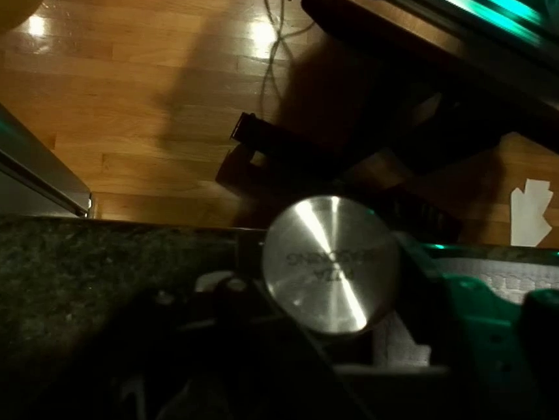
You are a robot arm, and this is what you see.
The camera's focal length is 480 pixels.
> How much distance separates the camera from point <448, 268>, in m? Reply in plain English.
0.349 metres or so.
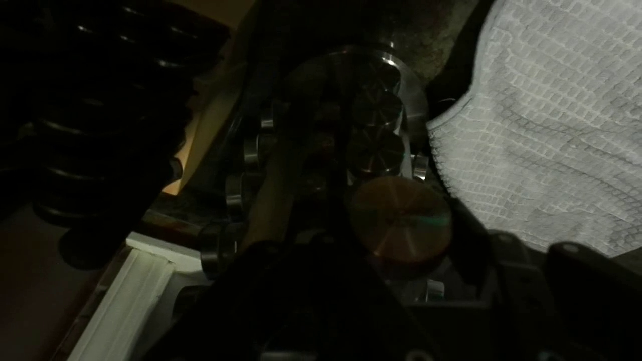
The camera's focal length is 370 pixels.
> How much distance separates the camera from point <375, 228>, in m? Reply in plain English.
0.137 metres or so.
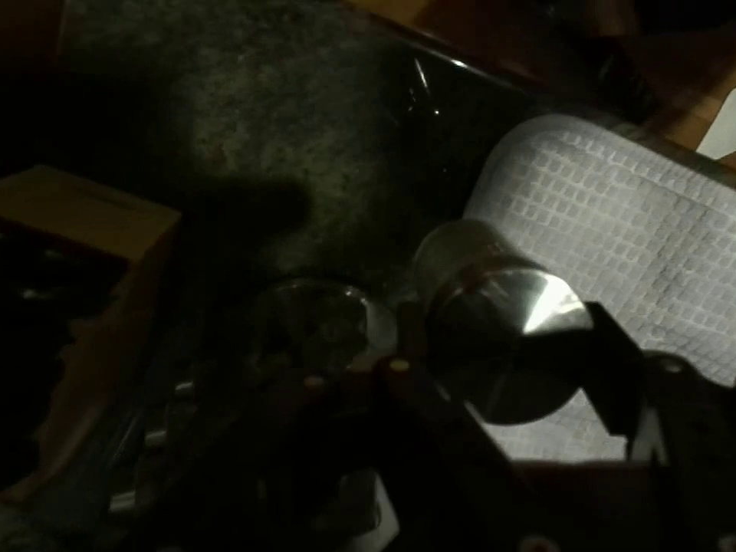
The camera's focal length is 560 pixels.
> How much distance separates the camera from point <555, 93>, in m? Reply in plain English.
0.442 metres or so.
